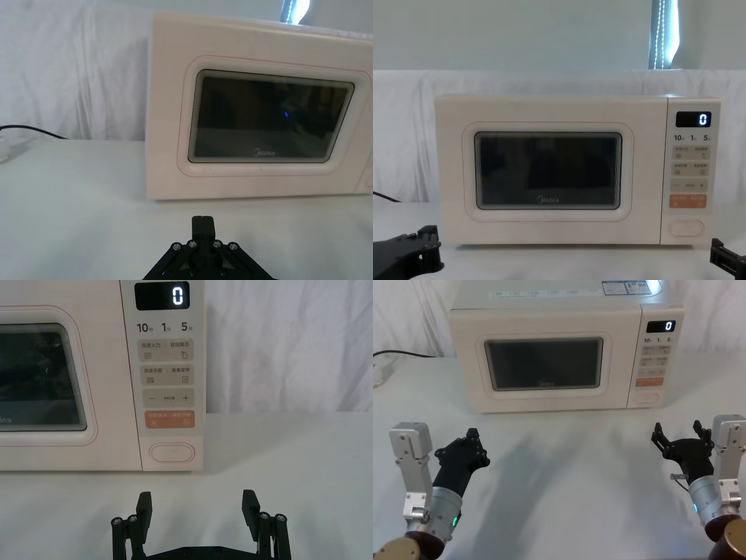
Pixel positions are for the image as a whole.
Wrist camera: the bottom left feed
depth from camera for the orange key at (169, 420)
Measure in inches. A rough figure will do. Maybe 11 inches.
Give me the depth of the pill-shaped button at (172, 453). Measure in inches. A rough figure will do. It's about 12 inches away.
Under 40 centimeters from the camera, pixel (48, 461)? yes
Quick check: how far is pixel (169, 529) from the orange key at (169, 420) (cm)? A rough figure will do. The distance is about 12 centimeters.
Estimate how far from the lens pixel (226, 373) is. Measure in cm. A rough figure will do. Depth: 57 centimeters.
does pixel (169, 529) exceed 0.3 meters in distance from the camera no
